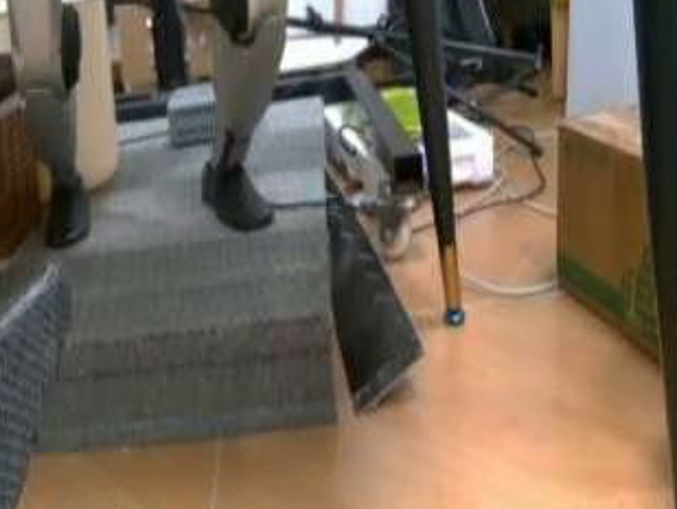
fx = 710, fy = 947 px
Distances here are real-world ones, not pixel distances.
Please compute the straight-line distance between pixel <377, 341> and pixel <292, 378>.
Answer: It comes to 0.13 m.
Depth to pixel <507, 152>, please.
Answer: 1.66 m.
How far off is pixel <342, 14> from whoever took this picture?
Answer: Depth: 2.22 m.
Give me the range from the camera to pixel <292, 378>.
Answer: Its depth is about 0.88 m.
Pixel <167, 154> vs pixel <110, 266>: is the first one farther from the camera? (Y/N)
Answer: Y
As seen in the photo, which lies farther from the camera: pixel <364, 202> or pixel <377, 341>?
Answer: Pixel <364, 202>.
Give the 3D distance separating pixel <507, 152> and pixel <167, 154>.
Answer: I get 0.77 m.
